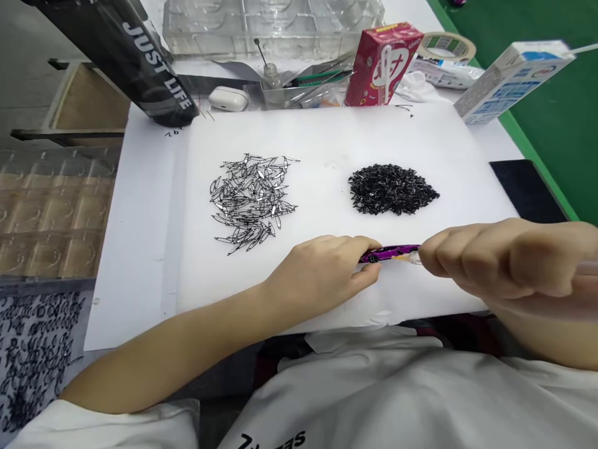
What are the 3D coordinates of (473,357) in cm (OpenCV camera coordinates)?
(20.4, 20.7, 21.9)

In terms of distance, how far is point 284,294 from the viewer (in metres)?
0.146

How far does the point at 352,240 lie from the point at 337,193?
104 millimetres

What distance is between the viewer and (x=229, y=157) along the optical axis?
26.8cm

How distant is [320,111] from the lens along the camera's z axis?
0.302 metres

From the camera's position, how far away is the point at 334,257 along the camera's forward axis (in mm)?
150

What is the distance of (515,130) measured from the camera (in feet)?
1.041

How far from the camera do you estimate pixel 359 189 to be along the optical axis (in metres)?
0.245

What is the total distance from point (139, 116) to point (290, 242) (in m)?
0.356

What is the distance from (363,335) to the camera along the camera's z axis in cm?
29.1

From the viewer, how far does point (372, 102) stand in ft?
0.989

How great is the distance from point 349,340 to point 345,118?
1.428 feet

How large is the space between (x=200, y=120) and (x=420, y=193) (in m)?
0.337

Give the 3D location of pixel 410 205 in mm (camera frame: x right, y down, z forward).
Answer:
(138, -31, 237)

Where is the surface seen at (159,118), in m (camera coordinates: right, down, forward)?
(-0.208, -0.212, 0.307)

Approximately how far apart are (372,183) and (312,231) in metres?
0.113

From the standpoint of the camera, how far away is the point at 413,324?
0.330m
